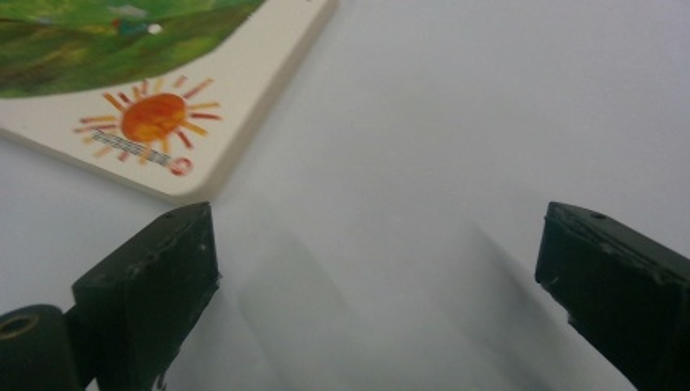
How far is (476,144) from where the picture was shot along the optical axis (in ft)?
0.427

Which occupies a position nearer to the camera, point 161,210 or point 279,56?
point 161,210

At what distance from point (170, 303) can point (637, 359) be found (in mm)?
86

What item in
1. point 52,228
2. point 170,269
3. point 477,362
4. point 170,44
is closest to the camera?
point 170,269

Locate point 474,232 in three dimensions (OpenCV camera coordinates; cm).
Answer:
(4.2, 1.2, 11.4)

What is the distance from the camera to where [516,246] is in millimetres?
112

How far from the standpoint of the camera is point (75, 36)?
0.150 meters

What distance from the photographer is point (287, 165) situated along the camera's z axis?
12.7cm

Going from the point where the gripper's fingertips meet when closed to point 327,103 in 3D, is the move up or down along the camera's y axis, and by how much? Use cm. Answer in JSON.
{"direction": "up", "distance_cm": 4.3}

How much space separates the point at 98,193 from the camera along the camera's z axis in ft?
0.405

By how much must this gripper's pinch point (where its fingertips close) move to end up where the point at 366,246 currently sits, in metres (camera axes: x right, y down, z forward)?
(-0.002, 0.010, 0.000)

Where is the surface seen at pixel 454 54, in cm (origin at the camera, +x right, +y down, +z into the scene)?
(4.8, -6.0, 15.2)

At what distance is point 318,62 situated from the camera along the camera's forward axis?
15.1cm

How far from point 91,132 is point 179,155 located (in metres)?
0.036

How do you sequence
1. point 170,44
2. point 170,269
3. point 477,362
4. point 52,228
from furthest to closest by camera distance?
1. point 170,44
2. point 52,228
3. point 477,362
4. point 170,269

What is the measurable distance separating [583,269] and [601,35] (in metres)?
0.138

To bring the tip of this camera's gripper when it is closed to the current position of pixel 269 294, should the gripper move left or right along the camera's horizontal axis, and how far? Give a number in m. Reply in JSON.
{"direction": "left", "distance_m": 0.031}

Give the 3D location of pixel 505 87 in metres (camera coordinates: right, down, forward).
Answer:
(0.065, -0.044, 0.143)

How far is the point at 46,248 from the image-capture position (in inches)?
4.50

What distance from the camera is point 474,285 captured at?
0.106 meters

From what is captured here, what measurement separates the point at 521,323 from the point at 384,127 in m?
0.079

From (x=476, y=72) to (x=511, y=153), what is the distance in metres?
0.041

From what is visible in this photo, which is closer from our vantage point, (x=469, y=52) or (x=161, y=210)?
(x=161, y=210)

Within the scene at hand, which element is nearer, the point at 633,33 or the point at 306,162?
the point at 306,162

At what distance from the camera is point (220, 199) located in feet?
0.399

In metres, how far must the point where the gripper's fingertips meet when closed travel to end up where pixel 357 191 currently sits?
0.013

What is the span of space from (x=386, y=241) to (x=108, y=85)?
12.5cm
